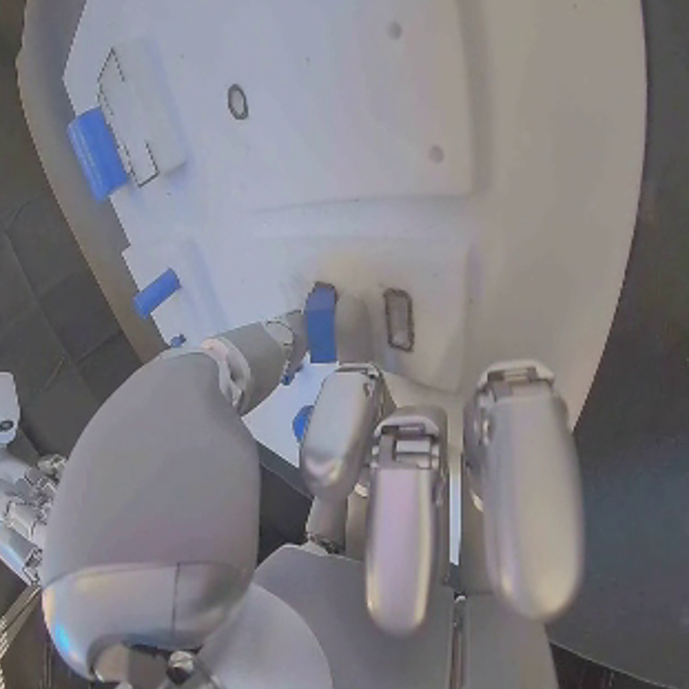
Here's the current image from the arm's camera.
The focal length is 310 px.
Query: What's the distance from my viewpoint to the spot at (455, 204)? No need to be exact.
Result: 9cm.
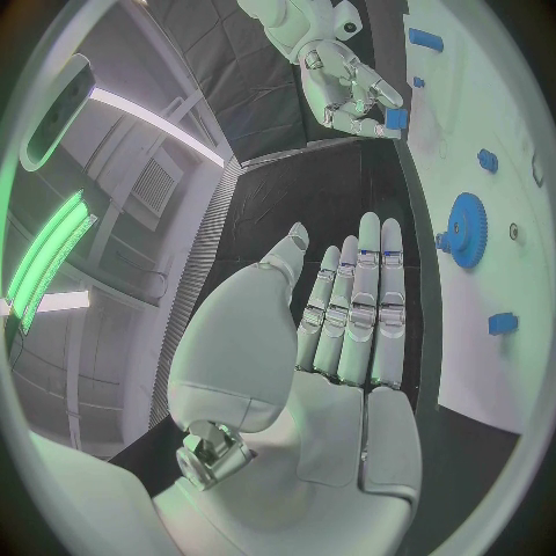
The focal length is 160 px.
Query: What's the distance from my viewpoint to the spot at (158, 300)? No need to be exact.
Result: 121cm.
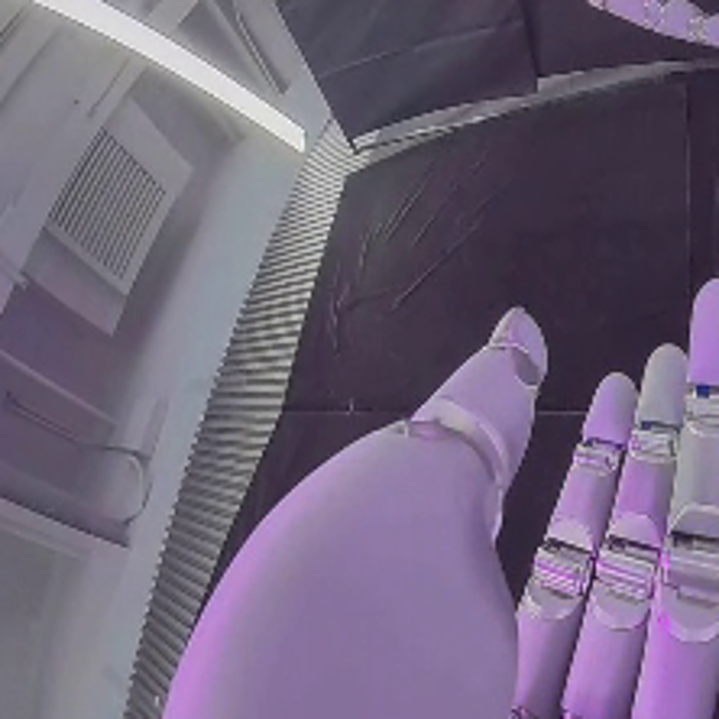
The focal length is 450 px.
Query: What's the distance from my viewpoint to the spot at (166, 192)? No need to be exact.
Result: 185cm.
